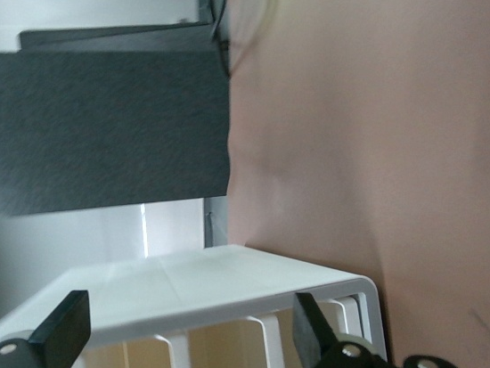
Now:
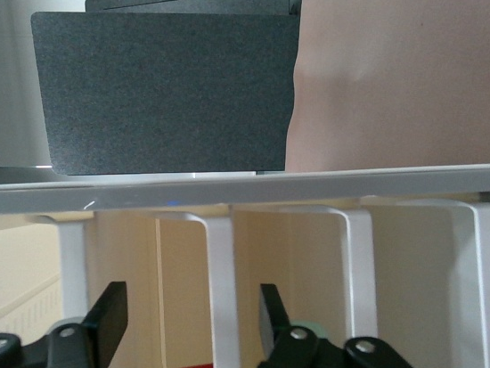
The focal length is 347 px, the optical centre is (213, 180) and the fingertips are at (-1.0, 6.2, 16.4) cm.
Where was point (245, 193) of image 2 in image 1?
[193, 318]
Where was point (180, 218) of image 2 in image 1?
[147, 338]
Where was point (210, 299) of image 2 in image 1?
out of view
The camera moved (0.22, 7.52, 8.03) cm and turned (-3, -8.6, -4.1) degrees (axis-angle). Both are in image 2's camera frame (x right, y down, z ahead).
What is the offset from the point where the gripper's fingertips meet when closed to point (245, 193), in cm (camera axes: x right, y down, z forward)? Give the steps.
Same point in image 1: (193, 318)
Lens distortion: small
Without the rotation = (193, 318) rotated by (3, 8.6, 4.1) degrees = (236, 298)
Shift in y = 298 - 193 = 105 px
Pixels from centre = 298 - 180 = 118 px
Depth = (focal length * move down - pixels from centre * move ahead) / shift = (347 * 7.52 - 118 * 8.03) / 105 = (2609.44 - 947.54) / 105 = 1661.9 / 105 = 15.8 cm
Right of the camera = (x - centre x) * depth / focal length = (245 - 213) * 15.8 / 347 = 1.5 cm
Down from the camera = (y - centre y) * depth / focal length = (193 - 180) * 15.8 / 347 = 0.6 cm
Offset = (right, down, depth) - fingertips = (1.5, 0.6, 15.8) - (-1.0, 6.2, 16.4) = (2.5, -5.6, -0.6) cm
Would closing now pinch that exact spot? no
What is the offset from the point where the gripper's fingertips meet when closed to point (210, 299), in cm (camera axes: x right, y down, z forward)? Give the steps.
Same point in image 1: out of view, so can't triangulate
Estimated depth: about 15.5 cm
Right of the camera = (x - centre x) * depth / focal length = (210 - 213) * 15.5 / 347 = -0.1 cm
Down from the camera = (y - centre y) * depth / focal length = (299 - 180) * 15.5 / 347 = 5.3 cm
Offset = (right, down, depth) - fingertips = (-0.1, 5.3, 15.5) - (-1.0, 6.2, 16.4) = (0.9, -0.9, -0.9) cm
Would closing now pinch that exact spot? yes
